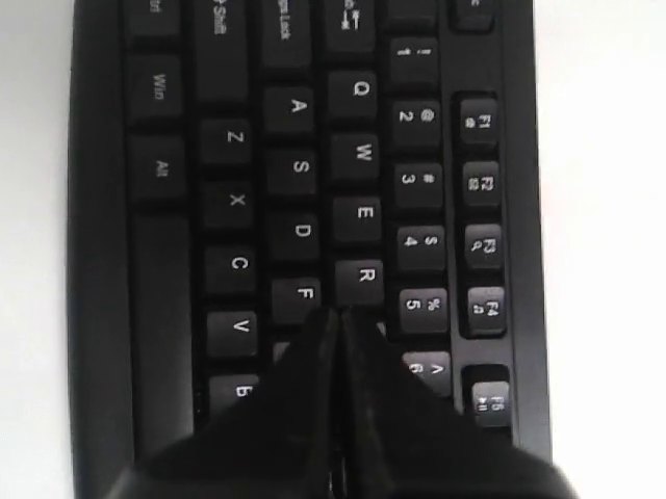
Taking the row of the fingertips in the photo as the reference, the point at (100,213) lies above it.
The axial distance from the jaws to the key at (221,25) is 0.058m.
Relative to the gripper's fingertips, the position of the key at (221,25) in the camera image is higher.
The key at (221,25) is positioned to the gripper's left.
